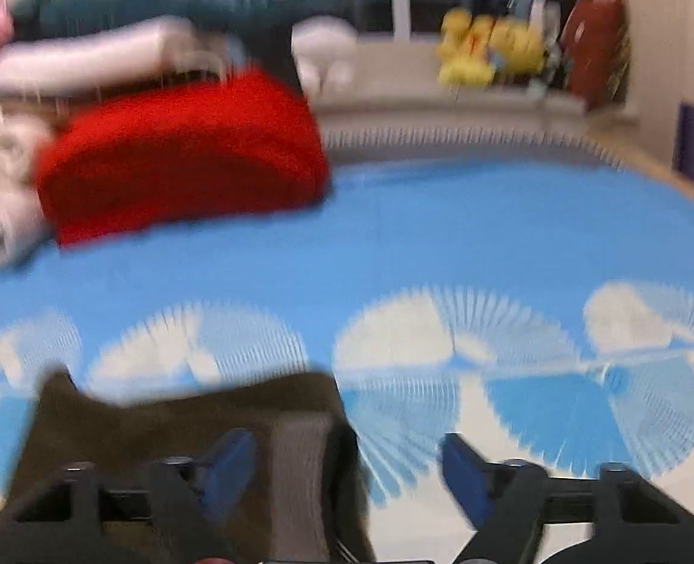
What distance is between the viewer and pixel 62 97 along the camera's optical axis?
0.77m

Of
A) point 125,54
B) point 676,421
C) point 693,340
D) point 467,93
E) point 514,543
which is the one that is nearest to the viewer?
point 514,543

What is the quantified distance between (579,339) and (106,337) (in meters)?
0.62

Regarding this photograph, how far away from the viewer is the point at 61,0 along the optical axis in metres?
0.77

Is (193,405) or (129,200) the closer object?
(193,405)

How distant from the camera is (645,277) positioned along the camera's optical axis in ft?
1.94

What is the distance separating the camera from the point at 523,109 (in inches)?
47.92

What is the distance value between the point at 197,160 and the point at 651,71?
134.8 cm

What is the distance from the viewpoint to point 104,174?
2.488ft

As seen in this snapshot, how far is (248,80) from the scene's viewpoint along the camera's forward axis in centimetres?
86.8

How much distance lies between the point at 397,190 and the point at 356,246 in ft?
0.84

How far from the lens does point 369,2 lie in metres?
1.81

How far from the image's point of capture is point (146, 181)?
0.78 meters

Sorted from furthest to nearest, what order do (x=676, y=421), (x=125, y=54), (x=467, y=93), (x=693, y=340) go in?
(x=467, y=93)
(x=125, y=54)
(x=693, y=340)
(x=676, y=421)

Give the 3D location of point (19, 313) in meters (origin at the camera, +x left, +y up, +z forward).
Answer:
(0.578, -0.037, 0.641)

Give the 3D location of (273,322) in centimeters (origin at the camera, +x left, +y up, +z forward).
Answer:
(9.4, -5.1, 56.5)

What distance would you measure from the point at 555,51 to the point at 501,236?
94.8 centimetres

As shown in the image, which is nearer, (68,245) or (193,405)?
(193,405)

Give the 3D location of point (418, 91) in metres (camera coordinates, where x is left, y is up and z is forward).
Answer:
(-0.205, 0.560, 1.222)

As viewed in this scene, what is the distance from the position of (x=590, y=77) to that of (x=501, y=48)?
0.29 m

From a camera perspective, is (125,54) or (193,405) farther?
(125,54)

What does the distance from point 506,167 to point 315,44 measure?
0.66m

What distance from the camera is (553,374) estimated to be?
1.461ft
